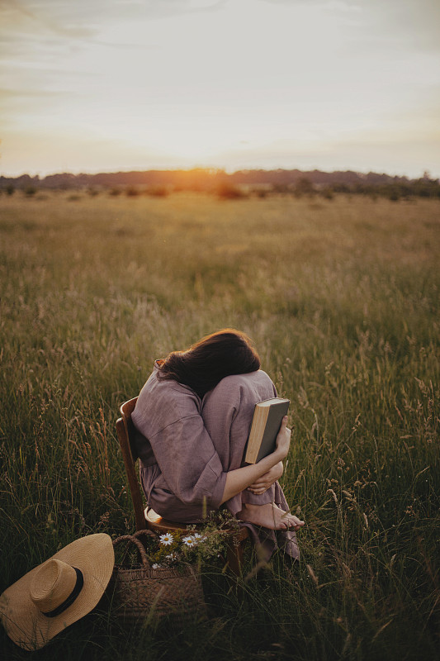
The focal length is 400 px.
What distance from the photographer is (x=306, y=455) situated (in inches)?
109

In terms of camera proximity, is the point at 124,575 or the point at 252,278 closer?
the point at 124,575

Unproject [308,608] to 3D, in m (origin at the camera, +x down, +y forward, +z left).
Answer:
(1.22, 1.76, -0.39)

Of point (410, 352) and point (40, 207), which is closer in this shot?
point (410, 352)

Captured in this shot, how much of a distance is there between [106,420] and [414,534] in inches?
87.1

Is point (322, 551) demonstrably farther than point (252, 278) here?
No

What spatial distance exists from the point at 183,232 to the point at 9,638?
14586 mm

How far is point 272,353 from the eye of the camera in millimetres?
4512

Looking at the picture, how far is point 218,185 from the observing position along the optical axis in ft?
175

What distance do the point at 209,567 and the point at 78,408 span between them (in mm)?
1654

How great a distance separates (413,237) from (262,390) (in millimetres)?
12614

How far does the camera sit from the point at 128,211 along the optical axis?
22.5 m

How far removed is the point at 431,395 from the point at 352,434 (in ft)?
3.57

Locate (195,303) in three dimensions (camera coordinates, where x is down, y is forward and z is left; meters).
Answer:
(-0.44, 6.68, 0.41)

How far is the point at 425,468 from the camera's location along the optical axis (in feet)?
8.41

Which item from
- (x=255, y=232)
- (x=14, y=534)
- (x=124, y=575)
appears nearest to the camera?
(x=124, y=575)

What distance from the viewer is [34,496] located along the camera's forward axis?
2441 millimetres

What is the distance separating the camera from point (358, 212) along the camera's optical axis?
945 inches

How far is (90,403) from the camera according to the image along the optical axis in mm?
2998

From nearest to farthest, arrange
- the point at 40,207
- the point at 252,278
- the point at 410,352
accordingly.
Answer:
the point at 410,352 < the point at 252,278 < the point at 40,207

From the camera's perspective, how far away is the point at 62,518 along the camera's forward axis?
2.40m

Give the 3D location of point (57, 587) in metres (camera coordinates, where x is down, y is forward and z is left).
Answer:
(1.02, 1.60, 0.65)

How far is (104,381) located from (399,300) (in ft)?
14.3
